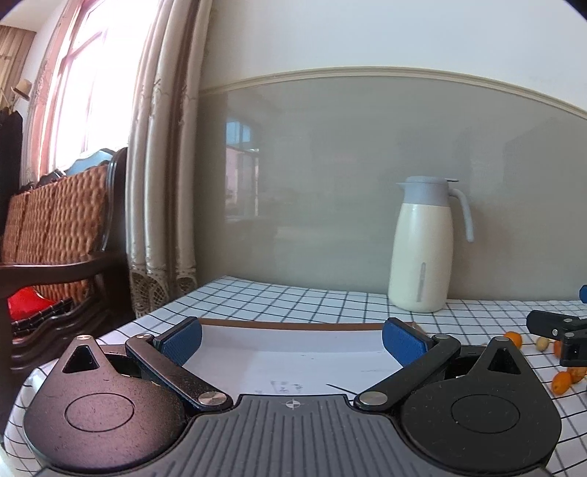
What's the distance to the point at <181, 229> from the camera position (inches)? Round it.
Answer:
The range from the camera to the point at <181, 229> is 27 inches.
What's the distance to the white tray near <294, 352> from the camera position (inches)? Round it.
Answer:
The range from the camera to the white tray near <294, 352> is 14 inches.
What's the distance to the point at <385, 244> from the camera position (inches)? Round it.
Answer:
The range from the camera to the point at <385, 244> is 25 inches.
What's the distance to the point at <161, 228> from the camera position (inches)? Round it.
Answer:
The range from the camera to the point at <161, 228> is 26 inches.
What's the distance to the point at <404, 51> from the camera position (inches)? Round it.
Answer:
The range from the camera to the point at <404, 51> is 21 inches.
